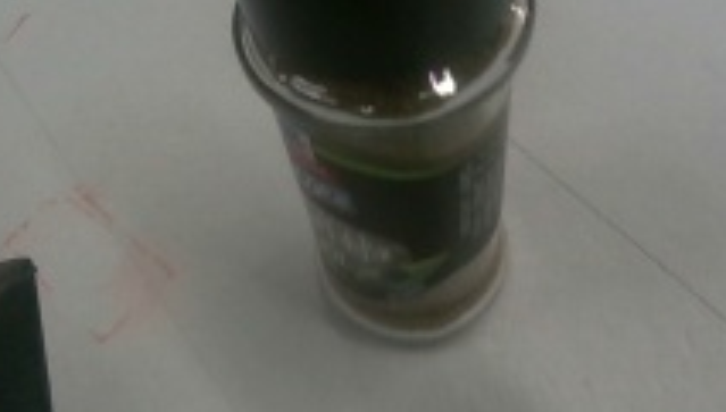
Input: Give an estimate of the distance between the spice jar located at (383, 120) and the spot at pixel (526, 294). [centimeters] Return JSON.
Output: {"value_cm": 8.0}
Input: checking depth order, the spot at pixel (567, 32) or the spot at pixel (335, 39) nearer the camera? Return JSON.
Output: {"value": "spot at pixel (335, 39)"}
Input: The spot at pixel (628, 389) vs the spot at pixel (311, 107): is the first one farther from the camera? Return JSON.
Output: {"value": true}
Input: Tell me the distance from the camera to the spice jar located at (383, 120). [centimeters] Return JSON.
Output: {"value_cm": 9.5}
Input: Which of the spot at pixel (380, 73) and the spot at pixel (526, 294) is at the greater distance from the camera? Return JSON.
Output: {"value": "spot at pixel (526, 294)"}
